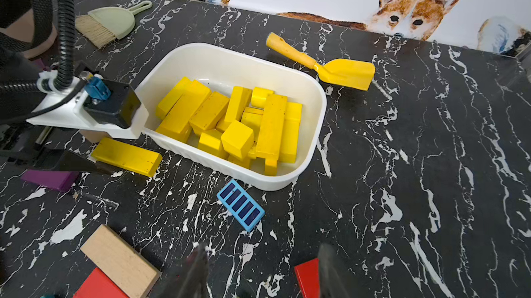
Need the left-right offset of the red wedge near 308,289 wrt the fingertips. Answer in inches. Answer in JSON. Count right as positive.
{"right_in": 1.8}
What's the distance from my viewpoint to the red wedge near 308,289, in inches? Answer in JSON.
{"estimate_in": 9.0}
How far would the fingers have to move in a straight line to touch the tub near 319,120, in inches? Answer in JSON.
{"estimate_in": 8.0}
Tell me the up/down offset of the red wedge near 308,289 relative to the end effector's line of sight in the wrist image. Answer in inches. Answer in JSON. Use signs: + is up.
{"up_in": -6.0}
